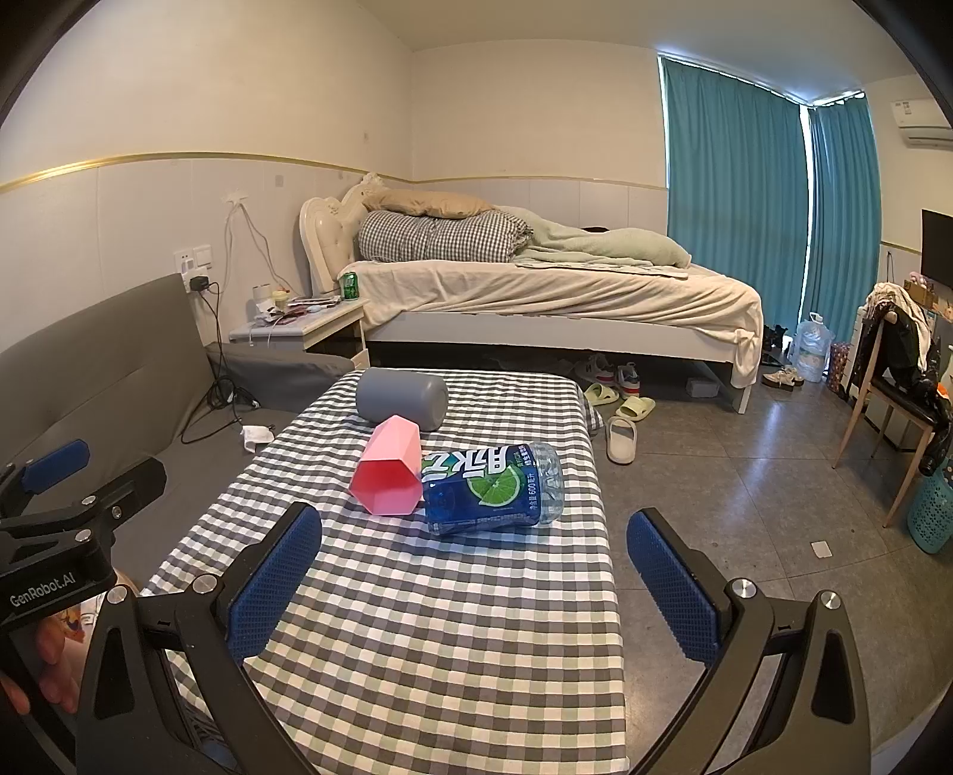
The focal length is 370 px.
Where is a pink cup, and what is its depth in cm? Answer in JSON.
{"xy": [385, 483], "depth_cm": 30.9}
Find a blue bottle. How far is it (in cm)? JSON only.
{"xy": [511, 485], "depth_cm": 27.4}
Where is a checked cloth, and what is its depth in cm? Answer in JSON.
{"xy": [415, 652], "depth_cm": 19.9}
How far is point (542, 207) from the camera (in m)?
2.616
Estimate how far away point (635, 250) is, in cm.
178.0
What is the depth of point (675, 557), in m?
0.078
